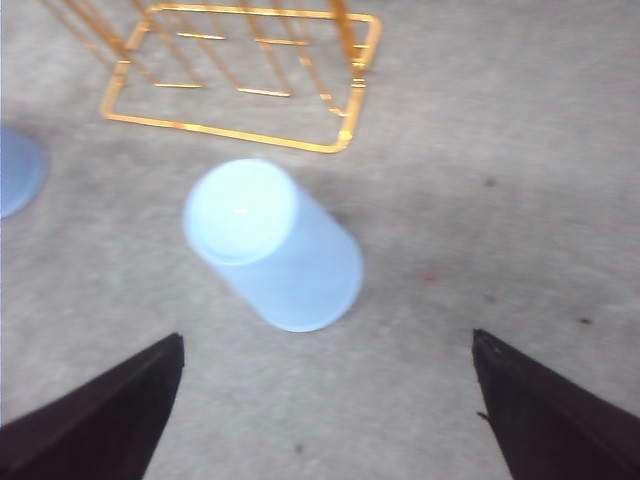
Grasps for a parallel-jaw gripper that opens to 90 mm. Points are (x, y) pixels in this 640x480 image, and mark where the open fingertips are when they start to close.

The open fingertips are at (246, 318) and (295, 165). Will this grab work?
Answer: Yes

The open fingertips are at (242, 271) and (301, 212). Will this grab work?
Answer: No

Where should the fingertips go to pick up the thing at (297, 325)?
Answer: [[216, 297], [325, 187]]

